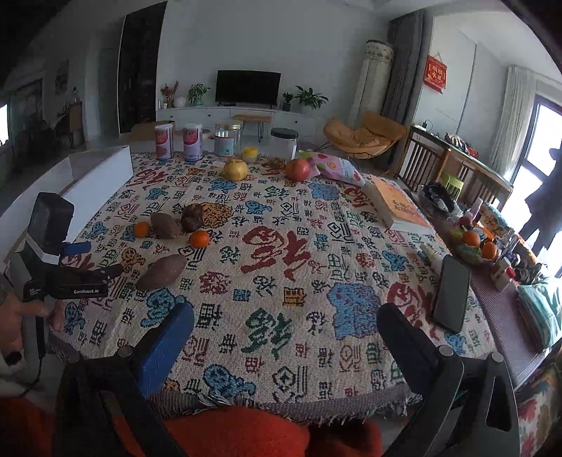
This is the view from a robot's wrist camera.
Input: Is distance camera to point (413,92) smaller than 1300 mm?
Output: no
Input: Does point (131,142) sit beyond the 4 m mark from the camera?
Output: no
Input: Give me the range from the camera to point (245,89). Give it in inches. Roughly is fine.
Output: About 93 in from the camera.
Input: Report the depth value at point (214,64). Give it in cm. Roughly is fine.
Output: That's 211 cm.
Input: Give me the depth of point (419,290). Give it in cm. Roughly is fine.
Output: Depth: 34 cm.
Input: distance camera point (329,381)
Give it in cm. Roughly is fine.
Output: About 21 cm.
